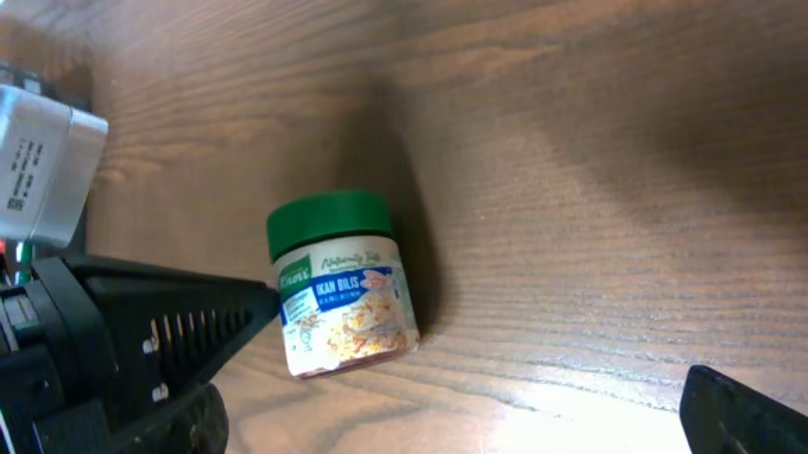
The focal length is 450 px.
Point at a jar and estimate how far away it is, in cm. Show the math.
Location: (355, 333)
Endpoints: (319, 193), (356, 365)
Apparent size = √((356 - 319)² + (365 - 193)²) = 176 px
Actual size ≈ 8.2 cm
Distance = focal length · actual size / apparent size = 450 · 8.2 / 176 = 21.0 cm
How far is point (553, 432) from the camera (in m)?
0.209
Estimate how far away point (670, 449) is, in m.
0.183
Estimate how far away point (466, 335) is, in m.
0.236
